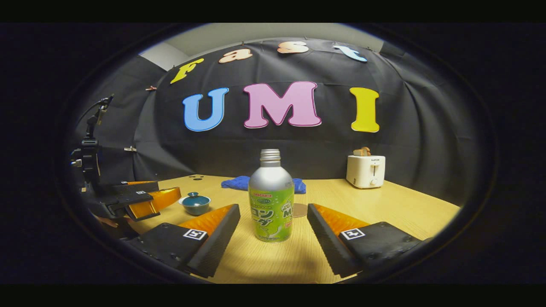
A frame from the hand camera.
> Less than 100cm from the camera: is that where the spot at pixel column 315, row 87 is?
yes
